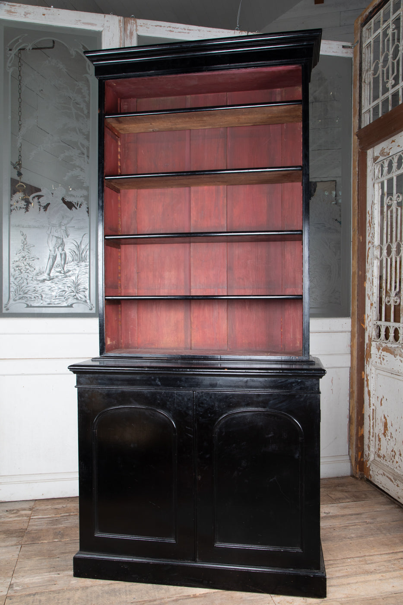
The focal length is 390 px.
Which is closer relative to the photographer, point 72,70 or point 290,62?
point 290,62

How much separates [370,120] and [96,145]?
6.63 feet

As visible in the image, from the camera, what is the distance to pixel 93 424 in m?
2.01

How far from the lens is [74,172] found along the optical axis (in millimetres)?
2811

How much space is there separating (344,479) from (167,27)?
11.8 feet

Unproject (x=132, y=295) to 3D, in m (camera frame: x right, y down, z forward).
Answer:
(-0.38, -0.04, 2.20)

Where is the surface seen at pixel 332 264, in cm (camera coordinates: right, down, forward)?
(101, -29, 303)

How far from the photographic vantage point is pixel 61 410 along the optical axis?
9.32 feet

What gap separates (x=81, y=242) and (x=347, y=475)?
2.70m

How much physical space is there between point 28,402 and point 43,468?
490 millimetres

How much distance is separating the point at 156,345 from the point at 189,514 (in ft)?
3.16

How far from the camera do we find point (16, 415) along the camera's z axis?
9.23ft

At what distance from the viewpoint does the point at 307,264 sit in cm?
197

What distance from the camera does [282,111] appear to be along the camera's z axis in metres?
2.16

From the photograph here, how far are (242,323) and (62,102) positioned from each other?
2.04 m

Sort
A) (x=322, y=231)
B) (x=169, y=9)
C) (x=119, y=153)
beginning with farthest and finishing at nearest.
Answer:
(x=169, y=9) > (x=322, y=231) > (x=119, y=153)

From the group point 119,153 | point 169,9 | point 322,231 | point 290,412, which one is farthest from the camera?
point 169,9

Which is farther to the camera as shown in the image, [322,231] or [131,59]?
[322,231]

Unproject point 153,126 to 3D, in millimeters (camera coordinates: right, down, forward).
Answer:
(-287, -1055, 2354)

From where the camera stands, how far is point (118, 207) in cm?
247

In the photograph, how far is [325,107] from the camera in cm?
302

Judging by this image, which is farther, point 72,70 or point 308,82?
point 72,70

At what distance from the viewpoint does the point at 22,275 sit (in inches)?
109
